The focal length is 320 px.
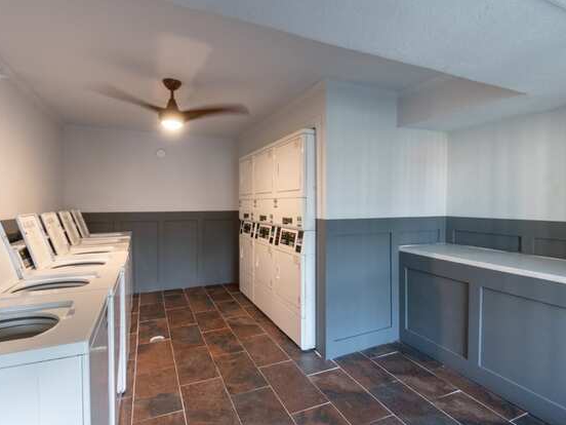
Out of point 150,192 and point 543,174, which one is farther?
point 150,192

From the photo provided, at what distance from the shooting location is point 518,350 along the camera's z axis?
2065 mm

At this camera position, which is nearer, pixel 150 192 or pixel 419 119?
pixel 419 119

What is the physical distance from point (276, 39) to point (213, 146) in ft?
10.5

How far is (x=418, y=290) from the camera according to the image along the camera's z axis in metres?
2.84

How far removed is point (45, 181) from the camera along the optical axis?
11.5ft

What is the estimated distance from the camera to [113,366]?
5.56 feet

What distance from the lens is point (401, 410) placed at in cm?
204

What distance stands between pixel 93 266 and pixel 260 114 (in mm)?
2387

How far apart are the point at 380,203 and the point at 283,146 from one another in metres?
1.09

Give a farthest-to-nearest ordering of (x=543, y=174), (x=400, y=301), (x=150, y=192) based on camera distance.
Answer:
(x=150, y=192) > (x=400, y=301) > (x=543, y=174)

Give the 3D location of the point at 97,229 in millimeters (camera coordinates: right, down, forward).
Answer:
(-2570, 236, 4563)

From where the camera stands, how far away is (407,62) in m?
1.73

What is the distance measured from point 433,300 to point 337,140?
5.23ft

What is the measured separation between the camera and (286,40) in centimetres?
206

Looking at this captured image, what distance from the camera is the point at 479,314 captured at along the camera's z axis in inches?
90.7

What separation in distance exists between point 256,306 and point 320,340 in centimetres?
136

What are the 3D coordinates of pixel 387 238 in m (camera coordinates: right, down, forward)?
(0.98, 0.25, 2.98)

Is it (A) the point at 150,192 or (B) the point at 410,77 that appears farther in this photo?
(A) the point at 150,192

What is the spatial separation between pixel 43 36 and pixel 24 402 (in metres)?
2.15

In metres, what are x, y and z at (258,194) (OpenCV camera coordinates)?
(-0.28, -0.21, 3.85)

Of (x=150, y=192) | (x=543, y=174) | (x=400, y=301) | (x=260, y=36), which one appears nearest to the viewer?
(x=260, y=36)

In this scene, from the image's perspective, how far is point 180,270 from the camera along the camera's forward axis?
4.97 m
